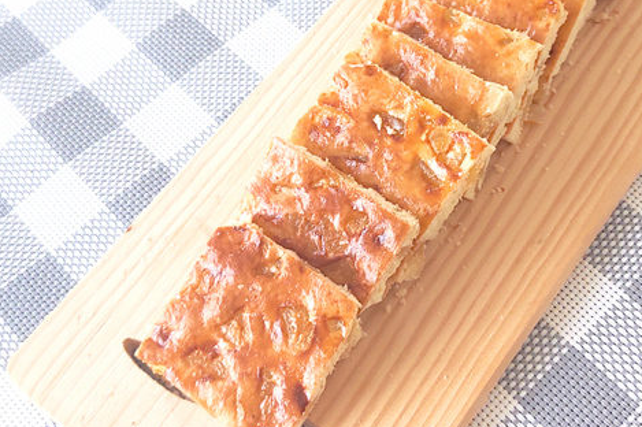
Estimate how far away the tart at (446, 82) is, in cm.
24.1
